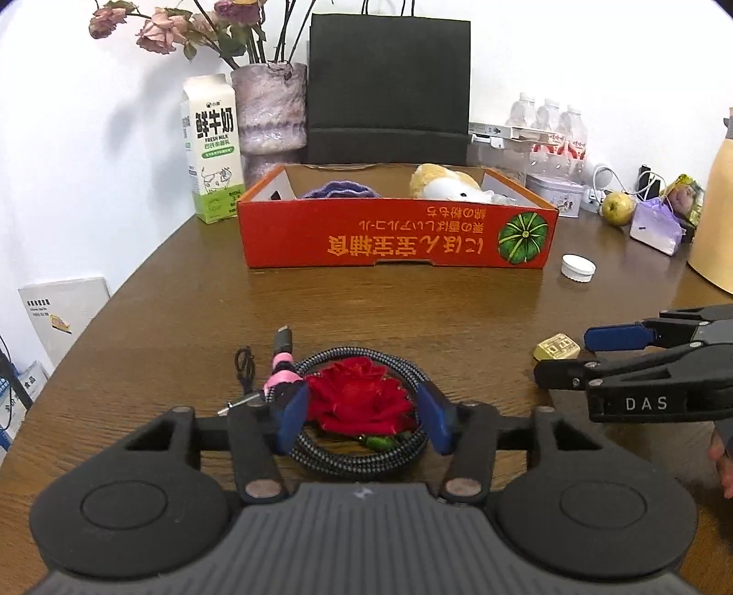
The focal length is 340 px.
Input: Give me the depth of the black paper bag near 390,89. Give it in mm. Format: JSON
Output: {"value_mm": 447}
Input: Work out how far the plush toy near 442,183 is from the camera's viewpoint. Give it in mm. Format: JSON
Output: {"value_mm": 342}
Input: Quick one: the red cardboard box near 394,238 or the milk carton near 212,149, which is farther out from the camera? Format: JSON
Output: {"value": "milk carton"}
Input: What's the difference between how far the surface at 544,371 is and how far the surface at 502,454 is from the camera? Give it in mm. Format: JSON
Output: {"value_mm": 31}
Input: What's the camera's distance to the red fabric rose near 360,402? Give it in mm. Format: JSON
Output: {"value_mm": 150}
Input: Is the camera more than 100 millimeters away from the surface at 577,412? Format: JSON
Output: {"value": true}
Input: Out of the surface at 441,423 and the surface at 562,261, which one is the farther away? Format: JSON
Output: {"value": "surface at 562,261"}
